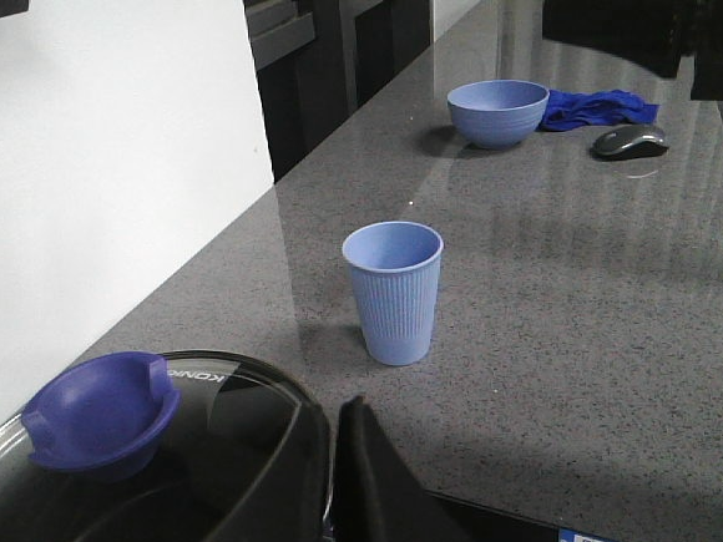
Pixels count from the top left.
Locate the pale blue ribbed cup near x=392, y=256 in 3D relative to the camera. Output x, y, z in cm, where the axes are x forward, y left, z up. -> 54.3, -5.2, 1.6
